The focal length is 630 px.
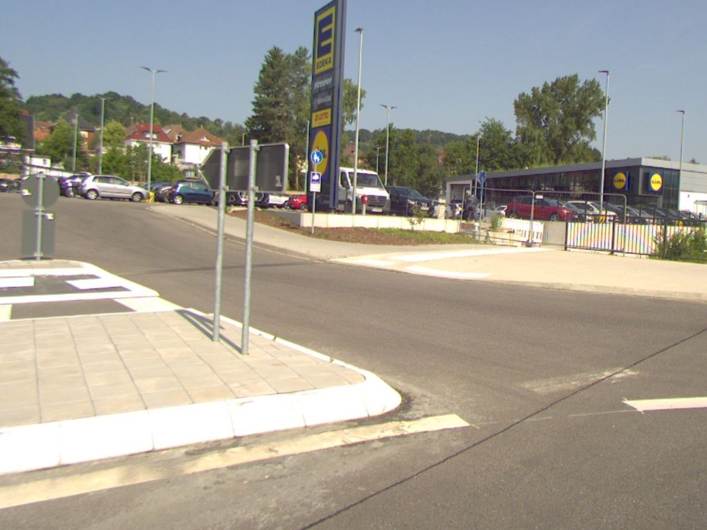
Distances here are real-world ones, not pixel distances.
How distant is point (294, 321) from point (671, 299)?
7229 millimetres

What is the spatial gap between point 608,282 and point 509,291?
236 centimetres

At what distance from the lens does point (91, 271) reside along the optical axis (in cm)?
1127

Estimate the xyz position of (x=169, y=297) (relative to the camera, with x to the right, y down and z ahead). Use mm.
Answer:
(-2657, 445, 9523)

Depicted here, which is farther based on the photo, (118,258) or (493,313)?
(118,258)

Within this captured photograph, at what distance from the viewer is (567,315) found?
9.17 meters

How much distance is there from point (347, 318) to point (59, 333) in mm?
3486

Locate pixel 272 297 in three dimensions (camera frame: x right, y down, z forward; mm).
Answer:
(-1205, 471, 9741)

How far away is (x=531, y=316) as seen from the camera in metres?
9.07

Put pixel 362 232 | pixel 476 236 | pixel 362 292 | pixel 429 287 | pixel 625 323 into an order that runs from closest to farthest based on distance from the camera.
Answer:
pixel 625 323, pixel 362 292, pixel 429 287, pixel 362 232, pixel 476 236

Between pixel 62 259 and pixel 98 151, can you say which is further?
pixel 98 151

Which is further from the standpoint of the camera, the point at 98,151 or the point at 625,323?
the point at 98,151

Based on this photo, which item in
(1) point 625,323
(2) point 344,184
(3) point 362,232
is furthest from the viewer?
(2) point 344,184

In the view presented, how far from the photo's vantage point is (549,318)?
351 inches

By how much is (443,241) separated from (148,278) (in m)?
13.0

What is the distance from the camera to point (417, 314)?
29.0 feet

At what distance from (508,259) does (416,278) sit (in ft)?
14.2

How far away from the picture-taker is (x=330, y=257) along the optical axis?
50.8 feet

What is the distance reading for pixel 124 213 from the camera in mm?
23210

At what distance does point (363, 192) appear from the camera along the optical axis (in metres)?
28.8

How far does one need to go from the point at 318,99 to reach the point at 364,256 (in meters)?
10.8

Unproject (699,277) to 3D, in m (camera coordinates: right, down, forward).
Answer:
(7.92, 0.30, 13.73)

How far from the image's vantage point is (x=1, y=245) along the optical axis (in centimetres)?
1427
